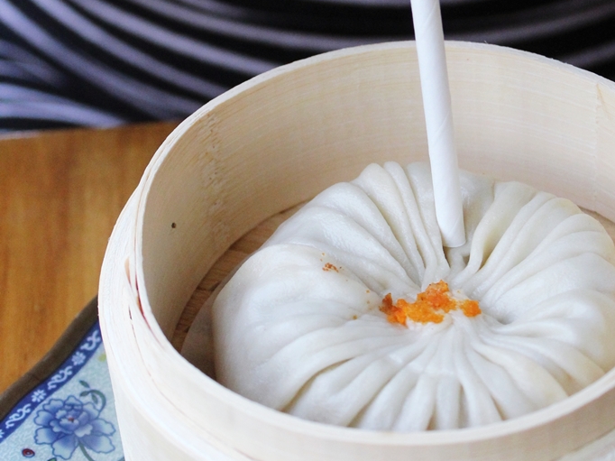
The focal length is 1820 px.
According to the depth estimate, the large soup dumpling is 46.0cm from the camera.
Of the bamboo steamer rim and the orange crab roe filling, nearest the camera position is the bamboo steamer rim.
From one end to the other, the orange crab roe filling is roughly 2.5cm.
